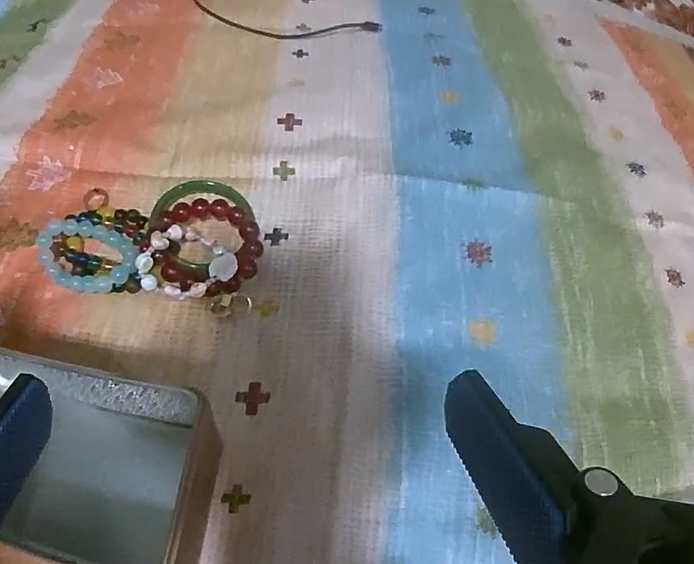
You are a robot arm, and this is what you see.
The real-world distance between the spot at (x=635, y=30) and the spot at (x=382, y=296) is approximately 0.64 m.
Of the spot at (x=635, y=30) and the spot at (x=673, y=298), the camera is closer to the spot at (x=673, y=298).
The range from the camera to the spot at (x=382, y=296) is 0.31 m.
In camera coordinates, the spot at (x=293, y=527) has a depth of 0.23 m.
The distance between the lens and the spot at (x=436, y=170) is 0.37 m.
